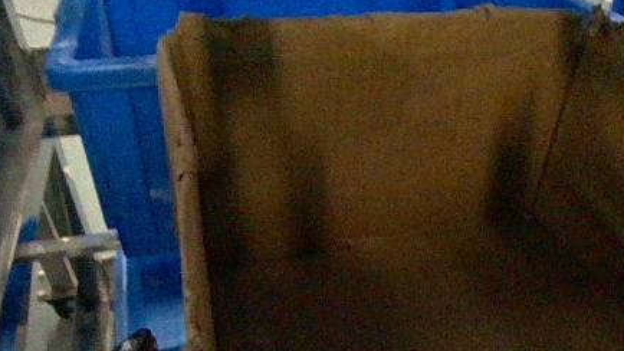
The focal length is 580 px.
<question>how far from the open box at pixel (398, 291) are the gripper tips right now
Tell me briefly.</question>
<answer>About 13.8 in straight-line.</answer>
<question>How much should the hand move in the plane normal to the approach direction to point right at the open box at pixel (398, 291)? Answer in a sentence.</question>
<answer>Shift 1.1 in right and 8.2 in down.</answer>
